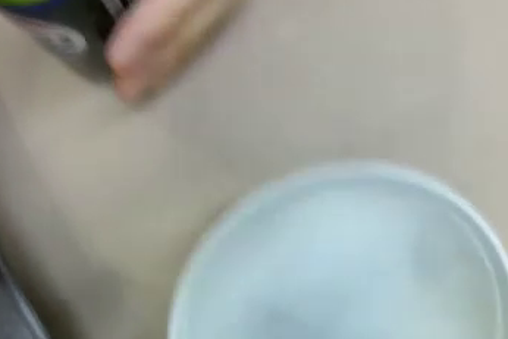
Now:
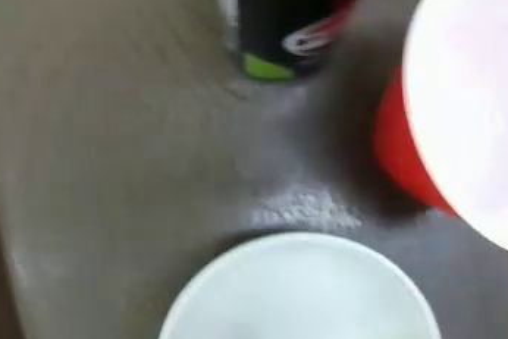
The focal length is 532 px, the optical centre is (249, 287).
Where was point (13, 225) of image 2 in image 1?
out of view
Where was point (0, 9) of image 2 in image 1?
out of view
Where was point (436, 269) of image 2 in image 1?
out of view
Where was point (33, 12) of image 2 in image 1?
out of view
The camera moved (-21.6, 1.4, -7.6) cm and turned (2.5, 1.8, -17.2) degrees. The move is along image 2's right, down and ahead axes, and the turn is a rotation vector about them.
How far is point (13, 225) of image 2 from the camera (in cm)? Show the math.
Match in image 1: out of view, so can't triangulate
Depth ≈ 23.4 cm
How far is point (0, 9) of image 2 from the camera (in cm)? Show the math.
Match in image 1: out of view, so can't triangulate
Depth ≈ 21.3 cm
